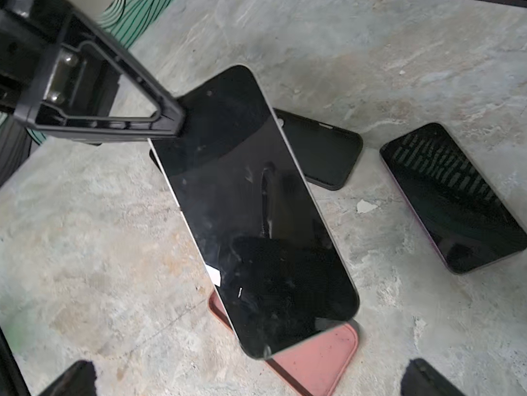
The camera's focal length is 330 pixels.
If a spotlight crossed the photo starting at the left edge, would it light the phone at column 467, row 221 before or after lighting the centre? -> after
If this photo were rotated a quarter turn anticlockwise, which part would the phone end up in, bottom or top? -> top
